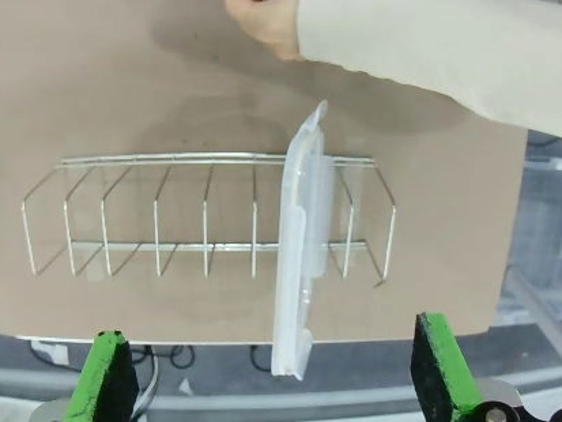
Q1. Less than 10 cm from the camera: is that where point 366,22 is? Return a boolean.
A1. False

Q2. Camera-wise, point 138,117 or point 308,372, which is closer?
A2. Point 138,117

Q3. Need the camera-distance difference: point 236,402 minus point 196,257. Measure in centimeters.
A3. About 121.2 cm

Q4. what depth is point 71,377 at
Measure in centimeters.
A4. About 161.4 cm

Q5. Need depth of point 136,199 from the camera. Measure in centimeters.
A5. About 46.2 cm

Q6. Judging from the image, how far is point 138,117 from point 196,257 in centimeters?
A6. About 14.9 cm

